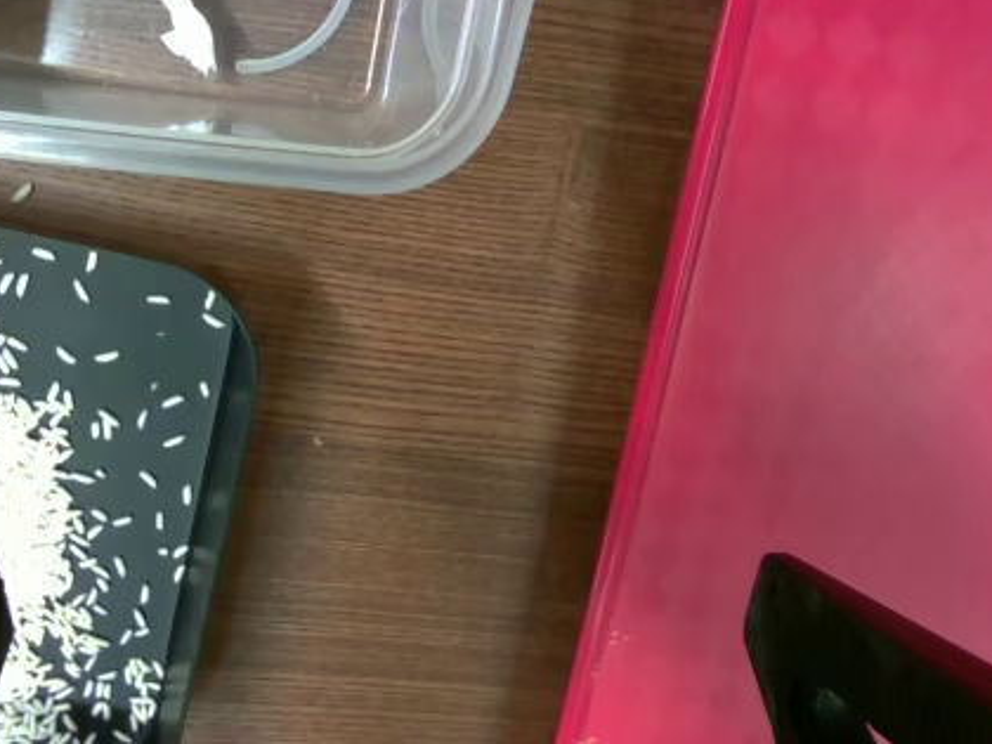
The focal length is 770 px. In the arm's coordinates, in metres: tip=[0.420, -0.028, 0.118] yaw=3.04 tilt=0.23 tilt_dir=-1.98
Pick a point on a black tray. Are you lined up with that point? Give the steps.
Black tray: at (180, 341)
Spot straight below the gripper: (349, 335)
Offset right in the picture ≈ -0.047 m
Offset up in the picture ≈ 0.000 m
Picture right, in the arm's axes = (cos(yaw), sin(yaw)) = (cos(3.04), sin(3.04)) = (-0.995, 0.101)
Picture up, in the arm's axes = (-sin(yaw), cos(yaw)) = (-0.101, -0.995)
Move = offset right · picture right + offset up · picture up = -0.047 · (-0.995, 0.101) + 0.000 · (-0.101, -0.995) = (0.047, -0.005) m
Goal = tip + move = (0.420, -0.028) + (0.047, -0.005) = (0.467, -0.033) m
Distance to move = √(0.047² + (-0.005)²) = 0.047 m
Lined up (within 0.02 m)? 0.047 ≥ 0.02, so no
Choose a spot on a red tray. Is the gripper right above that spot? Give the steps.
Red tray: at (884, 428)
Spot straight below the gripper: (349, 335)
Offset right in the picture ≈ 0.169 m
Offset up in the picture ≈ -0.032 m
Picture right, in the arm's axes = (cos(yaw), sin(yaw)) = (cos(3.04), sin(3.04)) = (-0.995, 0.101)
Picture up, in the arm's axes = (-sin(yaw), cos(yaw)) = (-0.101, -0.995)
Move = offset right · picture right + offset up · picture up = 0.169 · (-0.995, 0.101) + (-0.032) · (-0.101, -0.995) = (-0.165, 0.049) m
Goal = tip + move = (0.420, -0.028) + (-0.165, 0.049) = (0.255, 0.021) m
Distance to move = √((-0.165)² + 0.049²) = 0.172 m
Lined up (within 0.02 m)? 0.172 ≥ 0.02, so no
